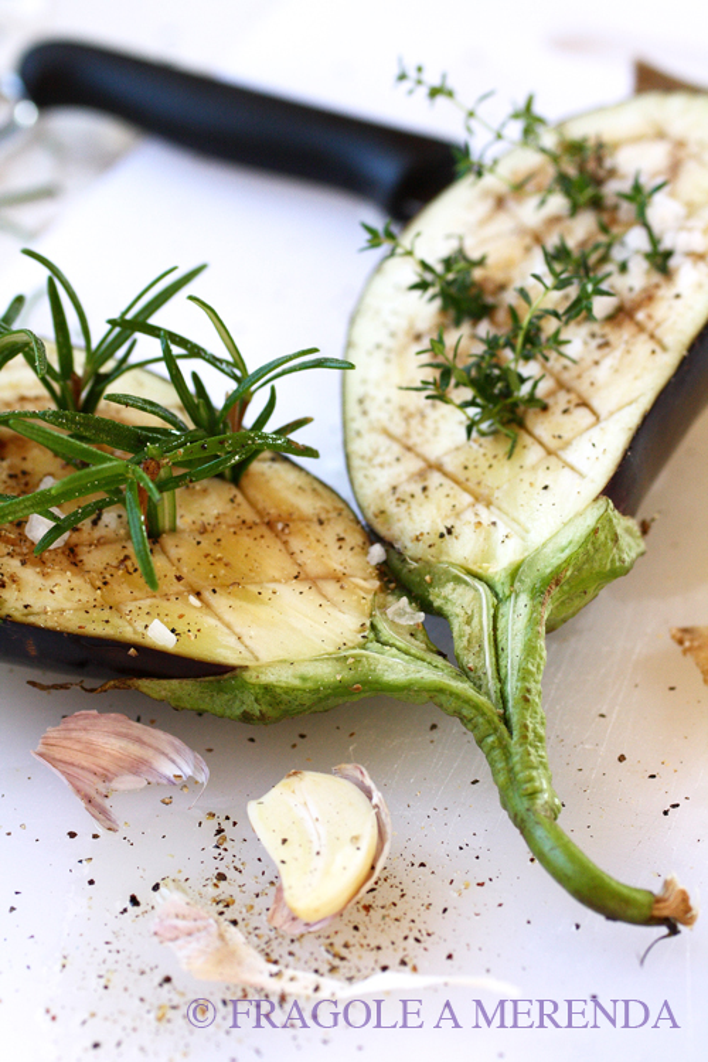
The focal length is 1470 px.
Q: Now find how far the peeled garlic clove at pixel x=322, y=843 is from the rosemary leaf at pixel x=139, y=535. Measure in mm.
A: 55 millimeters
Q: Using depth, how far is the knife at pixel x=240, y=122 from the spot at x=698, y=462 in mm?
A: 145 millimeters
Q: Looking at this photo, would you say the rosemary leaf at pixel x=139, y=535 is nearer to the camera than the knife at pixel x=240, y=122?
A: yes
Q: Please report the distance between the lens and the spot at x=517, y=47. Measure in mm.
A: 394 millimeters
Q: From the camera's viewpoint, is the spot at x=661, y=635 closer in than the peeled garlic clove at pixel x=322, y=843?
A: no
